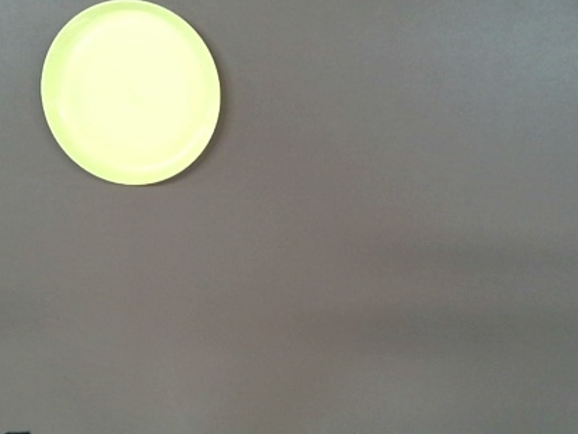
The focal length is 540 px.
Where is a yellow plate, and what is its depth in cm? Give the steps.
Pixel: (129, 76)
Edge pixels: (130, 0), (130, 184)
Apparent size = 184 − 0 = 184 px
Actual size ≈ 18.6 cm
Depth = focal length × actual size ÷ apparent size = 540 × 18.6 ÷ 184 = 54.6 cm
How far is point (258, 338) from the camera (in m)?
0.648
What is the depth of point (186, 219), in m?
0.611
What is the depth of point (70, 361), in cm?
66.0
